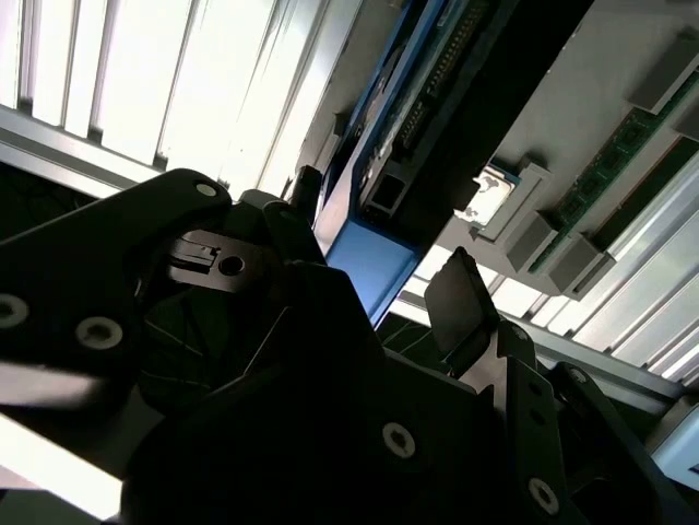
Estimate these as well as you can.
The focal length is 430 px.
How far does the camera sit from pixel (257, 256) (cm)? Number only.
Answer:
10.4
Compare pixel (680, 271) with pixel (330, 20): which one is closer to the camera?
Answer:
pixel (330, 20)
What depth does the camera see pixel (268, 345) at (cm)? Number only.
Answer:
9.1
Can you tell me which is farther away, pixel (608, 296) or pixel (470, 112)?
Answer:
pixel (608, 296)
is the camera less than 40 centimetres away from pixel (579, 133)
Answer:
yes
